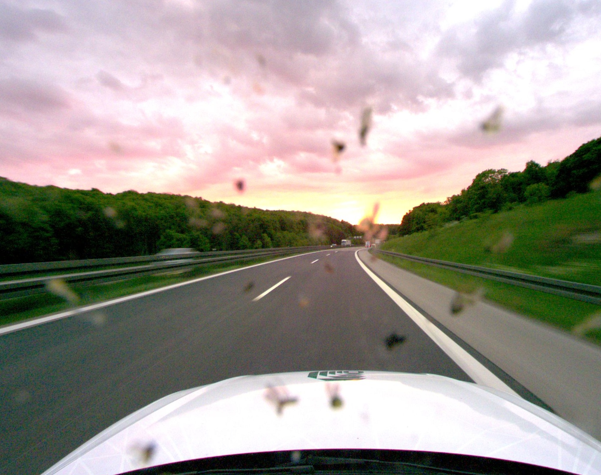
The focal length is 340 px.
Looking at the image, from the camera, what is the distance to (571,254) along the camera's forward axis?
10467 mm

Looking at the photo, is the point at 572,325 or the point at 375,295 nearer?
the point at 572,325

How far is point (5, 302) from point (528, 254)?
53.2 ft

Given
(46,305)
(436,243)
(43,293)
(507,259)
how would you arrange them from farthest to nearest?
(436,243)
(507,259)
(46,305)
(43,293)

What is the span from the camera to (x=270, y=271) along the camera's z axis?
19699 mm

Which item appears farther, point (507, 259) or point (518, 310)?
point (507, 259)

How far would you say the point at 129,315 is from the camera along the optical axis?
779cm

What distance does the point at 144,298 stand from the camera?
405 inches

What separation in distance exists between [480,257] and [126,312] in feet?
51.8

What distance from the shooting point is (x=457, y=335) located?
5360mm

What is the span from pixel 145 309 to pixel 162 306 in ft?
1.26

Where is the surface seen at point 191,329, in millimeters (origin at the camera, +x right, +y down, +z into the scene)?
(-1935, 1658, 6401)

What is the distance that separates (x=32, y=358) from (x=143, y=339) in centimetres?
137

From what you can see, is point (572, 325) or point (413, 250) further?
point (413, 250)

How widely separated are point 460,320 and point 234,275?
42.0 ft

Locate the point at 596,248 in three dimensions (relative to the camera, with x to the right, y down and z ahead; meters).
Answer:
(9.41, 0.36, 10.00)

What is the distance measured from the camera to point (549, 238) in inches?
471

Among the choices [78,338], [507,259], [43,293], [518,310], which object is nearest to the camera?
[78,338]

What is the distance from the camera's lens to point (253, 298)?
9.79 m

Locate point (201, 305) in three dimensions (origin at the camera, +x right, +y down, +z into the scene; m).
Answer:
(-2.47, 1.71, 8.93)

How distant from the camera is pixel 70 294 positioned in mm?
10299

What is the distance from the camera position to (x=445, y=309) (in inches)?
294

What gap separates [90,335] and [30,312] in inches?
142
